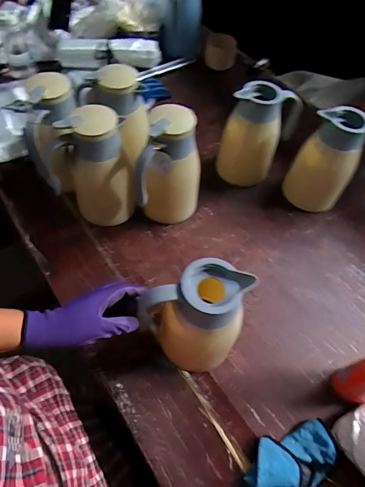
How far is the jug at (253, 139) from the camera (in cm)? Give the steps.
Edges: (272, 82), (237, 186)
Physical size: about 27.1 cm
Size in the image = sqrt((272 - 237)^2 + (186 - 82)^2) = 110 px
Focal length: about 330 px
Distance from the camera = focal length * physical size / size in the image = 330 * 27.1 / 110 = 81.3 cm
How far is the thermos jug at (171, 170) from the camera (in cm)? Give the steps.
Edges: (167, 103), (167, 224)
Physical size: about 25.7 cm
Size in the image = 224 - 103 = 121 px
Distance from the camera = focal length * physical size / size in the image = 330 * 25.7 / 121 = 70.1 cm
